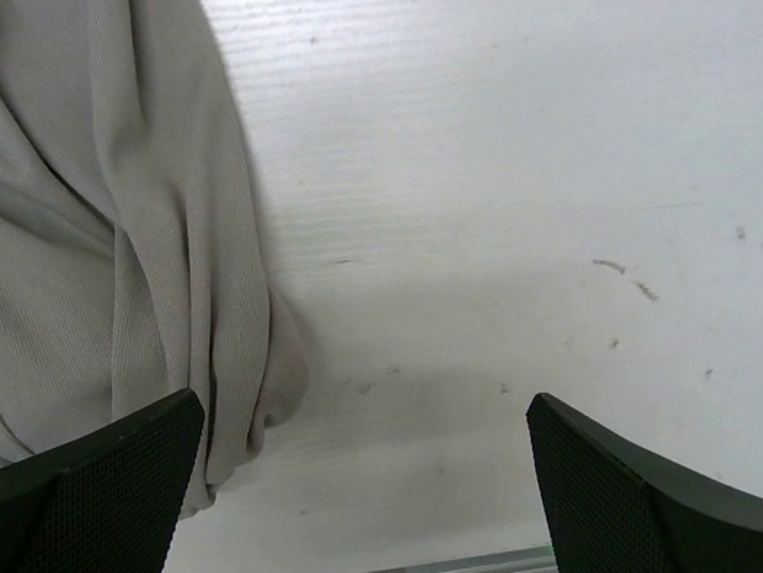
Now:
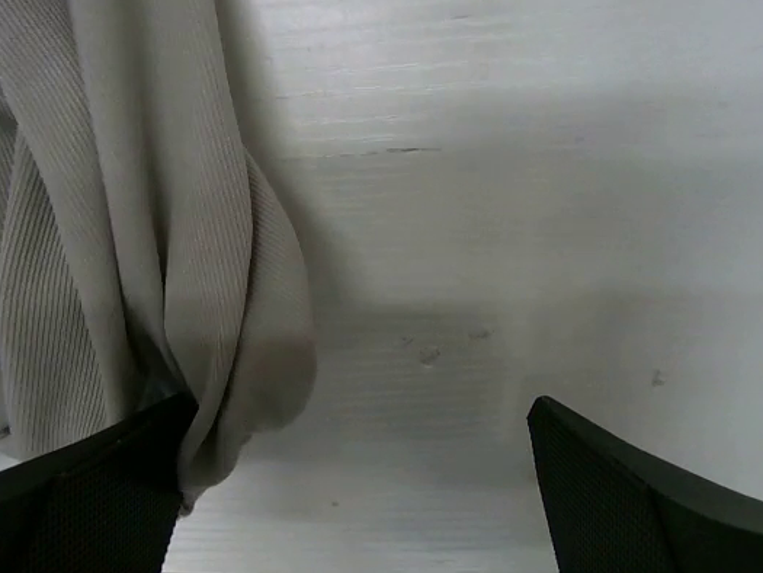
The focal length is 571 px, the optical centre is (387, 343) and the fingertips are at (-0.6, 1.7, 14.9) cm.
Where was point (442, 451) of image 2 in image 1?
[380, 462]
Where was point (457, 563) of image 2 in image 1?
[397, 553]
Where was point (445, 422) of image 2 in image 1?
[381, 440]
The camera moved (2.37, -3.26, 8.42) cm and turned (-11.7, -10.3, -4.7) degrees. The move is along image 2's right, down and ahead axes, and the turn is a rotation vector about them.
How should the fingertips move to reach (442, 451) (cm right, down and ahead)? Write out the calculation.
Same point in image 1: (380, 462)
Lens distortion: small
With the camera's turn undone = (380, 462) rotated by (11.7, 10.3, 4.7) degrees = (478, 348)
Parallax in y = 348 - 451 = -103 px
Pixels from centre = 348 - 343 = 5 px
Depth = (focal length * move down - pixels from centre * move ahead) / parallax = (571 * (-3.26) - 5 * 8.42) / (-103) = (-1861.46 - 42.1) / (-103) = -1903.56 / (-103) = 18.5 cm
Right of the camera = (x - centre x) * depth / focal length = (442 - 387) * 18.5 / 571 = 1.8 cm
Down from the camera = (y - centre y) * depth / focal length = (451 - 343) * 18.5 / 571 = 3.5 cm
Offset = (right, down, depth) - fingertips = (1.8, 3.5, 18.5) - (-0.6, 1.7, 14.9) = (2.4, 1.8, 3.6) cm
Between the fingers? no
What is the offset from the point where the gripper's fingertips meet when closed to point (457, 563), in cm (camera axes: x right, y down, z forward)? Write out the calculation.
Same point in image 1: (397, 553)
Lens distortion: small
With the camera's turn undone = (397, 553) rotated by (11.7, 10.3, 4.7) degrees = (486, 435)
Parallax in y = 435 - 563 = -128 px
Pixels from centre = 435 - 343 = 92 px
Depth = (focal length * move down - pixels from centre * move ahead) / parallax = (571 * (-3.26) - 92 * 8.42) / (-128) = (-1861.46 - 774.64) / (-128) = -2636.1 / (-128) = 20.6 cm
Right of the camera = (x - centre x) * depth / focal length = (457 - 387) * 20.6 / 571 = 2.5 cm
Down from the camera = (y - centre y) * depth / focal length = (563 - 343) * 20.6 / 571 = 7.9 cm
Offset = (right, down, depth) - fingertips = (2.5, 7.9, 20.6) - (-0.6, 1.7, 14.9) = (3.1, 6.2, 5.7) cm
Between the fingers? no
